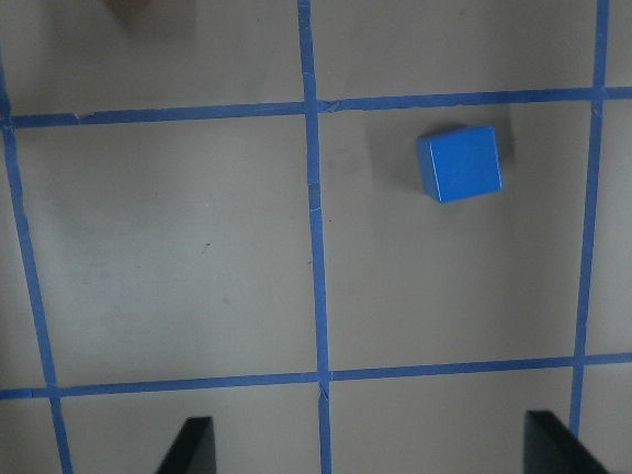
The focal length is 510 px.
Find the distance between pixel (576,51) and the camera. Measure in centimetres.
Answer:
Estimated at 40.9 centimeters.
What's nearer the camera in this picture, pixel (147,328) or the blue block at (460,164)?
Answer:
The blue block at (460,164) is in front.
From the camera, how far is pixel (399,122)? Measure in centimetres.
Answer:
Somewhere near 41.9 centimeters.
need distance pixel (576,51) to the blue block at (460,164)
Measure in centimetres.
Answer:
Estimated: 14.5 centimeters.
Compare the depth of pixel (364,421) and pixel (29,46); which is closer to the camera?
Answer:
Pixel (29,46) is nearer.
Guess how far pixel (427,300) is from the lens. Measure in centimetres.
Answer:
Estimated at 45.3 centimeters.
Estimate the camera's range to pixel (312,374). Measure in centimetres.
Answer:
Estimated at 46.7 centimeters.
